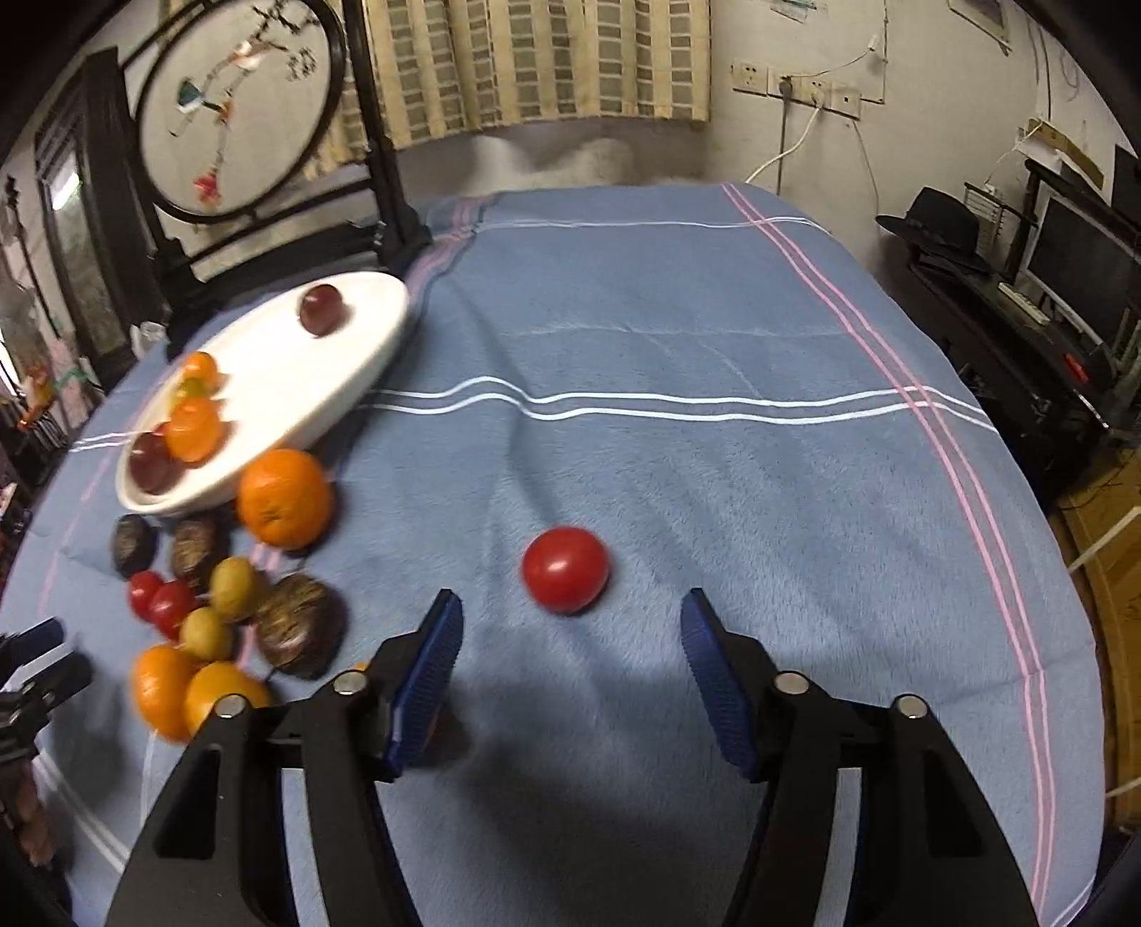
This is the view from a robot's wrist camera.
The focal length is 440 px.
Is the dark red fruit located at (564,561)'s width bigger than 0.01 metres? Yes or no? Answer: Yes.
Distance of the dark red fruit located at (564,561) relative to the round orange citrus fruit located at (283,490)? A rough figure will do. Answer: It's about 0.12 metres.
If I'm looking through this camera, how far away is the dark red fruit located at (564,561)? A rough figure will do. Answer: It's about 0.14 metres away.
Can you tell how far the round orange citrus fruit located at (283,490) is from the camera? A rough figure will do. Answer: Somewhere near 0.15 metres.
